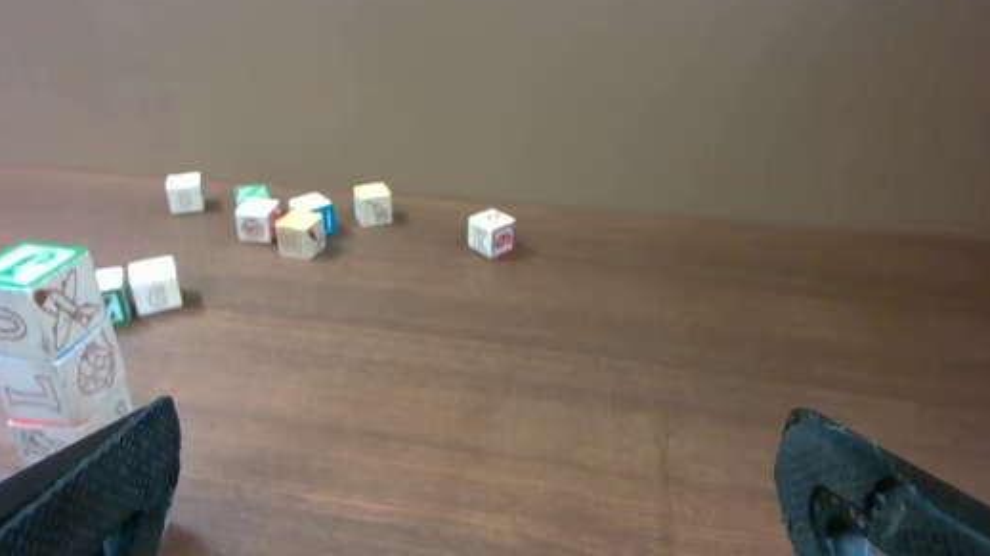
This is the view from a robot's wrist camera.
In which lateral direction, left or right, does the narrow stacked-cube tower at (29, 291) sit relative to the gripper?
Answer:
The narrow stacked-cube tower at (29, 291)? left.
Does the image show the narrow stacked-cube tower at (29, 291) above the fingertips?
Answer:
Yes.
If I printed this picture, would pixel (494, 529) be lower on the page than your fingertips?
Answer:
Yes.
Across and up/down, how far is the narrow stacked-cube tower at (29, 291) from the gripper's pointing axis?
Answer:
Move 15.2 centimetres left and 4.0 centimetres down.
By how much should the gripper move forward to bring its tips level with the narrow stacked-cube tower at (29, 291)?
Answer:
That'd be 10.4 centimetres.
